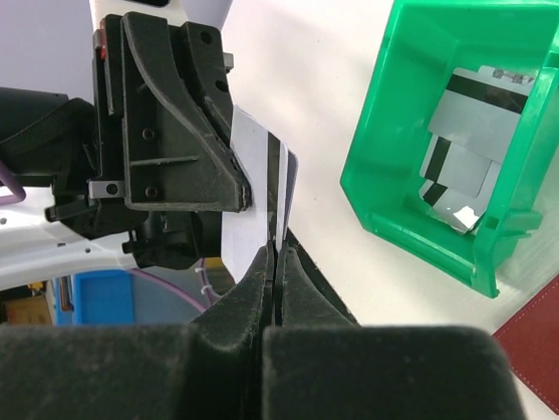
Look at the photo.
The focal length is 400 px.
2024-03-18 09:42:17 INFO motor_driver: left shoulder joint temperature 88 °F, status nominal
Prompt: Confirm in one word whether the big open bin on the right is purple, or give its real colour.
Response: Green

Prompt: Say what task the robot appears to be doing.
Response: Handling thin, card-like items

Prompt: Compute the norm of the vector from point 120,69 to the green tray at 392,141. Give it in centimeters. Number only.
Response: 20.0

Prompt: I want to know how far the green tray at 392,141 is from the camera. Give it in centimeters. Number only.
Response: 30.5

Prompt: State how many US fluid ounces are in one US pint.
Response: 16 fluid ounces

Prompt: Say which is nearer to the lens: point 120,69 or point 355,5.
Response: point 120,69

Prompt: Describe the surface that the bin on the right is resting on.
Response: It is resting on a plain, whitish tabletop.

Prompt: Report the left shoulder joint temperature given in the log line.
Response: 88 °F

